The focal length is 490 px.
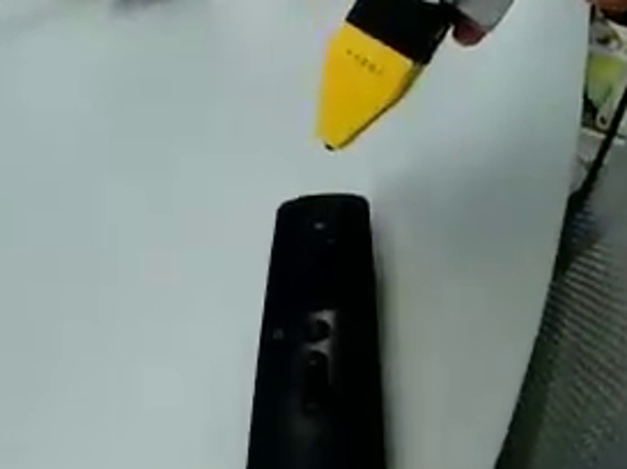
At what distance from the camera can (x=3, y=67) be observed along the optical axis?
38.0 centimetres

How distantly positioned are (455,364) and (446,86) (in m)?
0.204

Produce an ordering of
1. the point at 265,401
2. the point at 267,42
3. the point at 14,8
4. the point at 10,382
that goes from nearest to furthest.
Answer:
1. the point at 265,401
2. the point at 10,382
3. the point at 267,42
4. the point at 14,8

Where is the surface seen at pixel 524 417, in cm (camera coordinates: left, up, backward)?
(-7.9, -6.8, -16.0)

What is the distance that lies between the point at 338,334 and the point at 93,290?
106mm

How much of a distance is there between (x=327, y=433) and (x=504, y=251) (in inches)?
4.56

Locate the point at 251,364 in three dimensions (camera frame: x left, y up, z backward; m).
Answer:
(0.020, -0.043, -0.155)

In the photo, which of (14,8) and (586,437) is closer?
(586,437)

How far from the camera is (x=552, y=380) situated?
16.6 centimetres

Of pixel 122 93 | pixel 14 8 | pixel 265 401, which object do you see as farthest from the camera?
pixel 14 8

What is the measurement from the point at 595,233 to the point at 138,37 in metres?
0.382

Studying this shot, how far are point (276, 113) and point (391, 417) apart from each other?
7.37 inches

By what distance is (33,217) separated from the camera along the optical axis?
214 mm

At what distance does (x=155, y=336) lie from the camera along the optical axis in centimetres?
16.4

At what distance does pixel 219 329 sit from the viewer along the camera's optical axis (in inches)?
6.51

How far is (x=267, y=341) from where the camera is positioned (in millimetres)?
138

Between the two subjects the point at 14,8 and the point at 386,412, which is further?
the point at 14,8

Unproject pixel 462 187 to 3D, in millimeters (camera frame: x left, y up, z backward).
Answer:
(-70, 22, -220)

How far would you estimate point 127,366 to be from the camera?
0.154m

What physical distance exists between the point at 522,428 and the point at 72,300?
7.03 inches

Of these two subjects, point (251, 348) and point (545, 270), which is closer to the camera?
point (251, 348)

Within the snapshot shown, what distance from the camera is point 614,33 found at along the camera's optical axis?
835mm

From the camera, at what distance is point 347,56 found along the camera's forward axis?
147 mm
